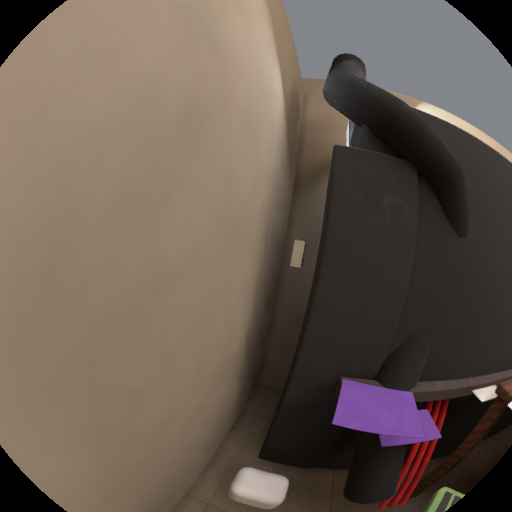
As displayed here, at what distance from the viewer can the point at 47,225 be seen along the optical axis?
0.273 ft

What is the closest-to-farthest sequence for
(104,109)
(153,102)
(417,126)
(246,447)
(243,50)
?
(104,109) < (153,102) < (243,50) < (417,126) < (246,447)

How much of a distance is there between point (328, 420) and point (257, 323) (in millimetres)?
523

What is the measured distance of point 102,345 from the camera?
14.4 centimetres

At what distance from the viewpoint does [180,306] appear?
0.924 feet

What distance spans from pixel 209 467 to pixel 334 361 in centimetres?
78.8

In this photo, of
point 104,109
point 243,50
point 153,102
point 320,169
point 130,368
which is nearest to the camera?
point 104,109

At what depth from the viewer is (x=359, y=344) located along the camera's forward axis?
456 mm

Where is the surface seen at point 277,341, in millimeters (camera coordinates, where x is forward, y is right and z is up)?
(1141, 138, -548)

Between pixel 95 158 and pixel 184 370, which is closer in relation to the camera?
pixel 95 158

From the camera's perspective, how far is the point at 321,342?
1.610 ft

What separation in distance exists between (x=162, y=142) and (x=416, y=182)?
0.62 meters

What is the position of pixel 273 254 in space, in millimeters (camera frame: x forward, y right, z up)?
(876, 80, 7)

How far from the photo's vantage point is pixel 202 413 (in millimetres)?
403

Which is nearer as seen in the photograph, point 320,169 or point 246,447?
point 246,447

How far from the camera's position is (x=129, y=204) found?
16.4cm

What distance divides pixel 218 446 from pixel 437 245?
48.51 inches

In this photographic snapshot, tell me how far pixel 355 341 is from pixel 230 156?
56.6 centimetres

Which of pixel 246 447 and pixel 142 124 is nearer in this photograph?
pixel 142 124

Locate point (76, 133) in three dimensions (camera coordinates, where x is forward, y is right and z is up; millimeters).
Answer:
(83, -147, 100)

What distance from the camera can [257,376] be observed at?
46.66 inches

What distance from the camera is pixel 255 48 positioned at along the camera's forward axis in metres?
0.29

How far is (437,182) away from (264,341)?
118.1 centimetres
